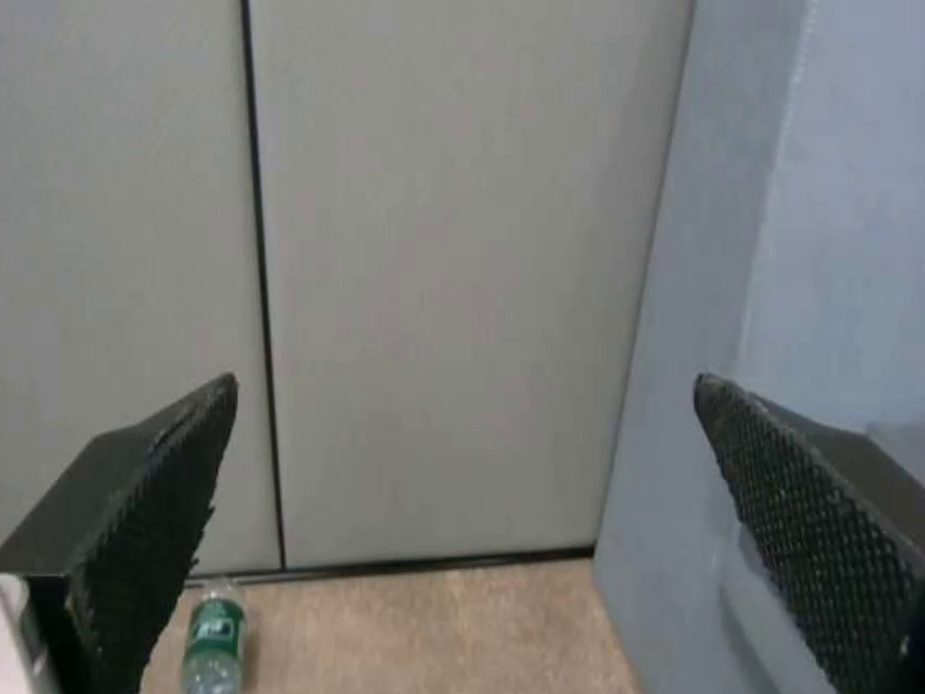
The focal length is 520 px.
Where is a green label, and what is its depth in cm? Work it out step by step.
Location: (220, 619)
Opposite edges: (188, 628), (244, 630)
Apparent size = √((244 - 188)² + (630 - 628)²) = 56 px
Actual size ≈ 5.7 cm
Depth = focal length · actual size / apparent size = 520 · 5.7 / 56 = 52.9 cm
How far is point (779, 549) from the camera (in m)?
0.09
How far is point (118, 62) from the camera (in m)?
0.42
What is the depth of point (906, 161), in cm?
32.6
